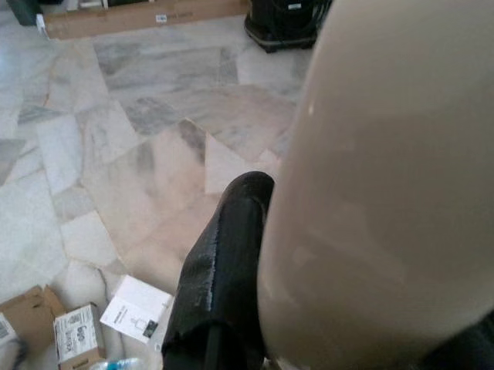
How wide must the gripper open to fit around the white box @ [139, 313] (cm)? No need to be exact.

approx. 12 cm

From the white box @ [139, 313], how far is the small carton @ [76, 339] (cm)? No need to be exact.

approx. 13 cm

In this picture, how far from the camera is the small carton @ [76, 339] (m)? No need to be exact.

approx. 0.64 m

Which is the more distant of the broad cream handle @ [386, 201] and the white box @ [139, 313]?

the white box

